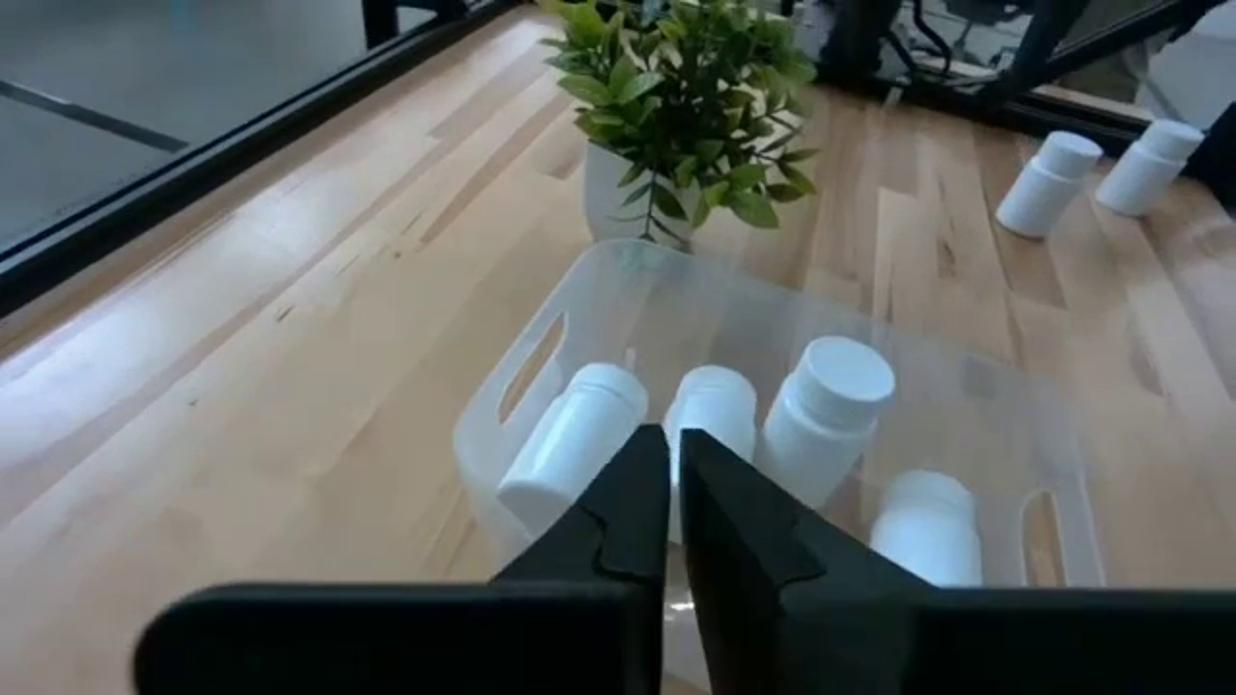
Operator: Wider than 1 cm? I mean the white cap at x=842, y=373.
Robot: Yes
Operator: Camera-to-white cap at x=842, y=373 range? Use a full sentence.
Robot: Looking through the camera, the white cap at x=842, y=373 is about 24.6 cm away.
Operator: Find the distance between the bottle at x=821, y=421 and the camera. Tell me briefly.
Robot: The scene depth at the bottle at x=821, y=421 is 24.8 cm.
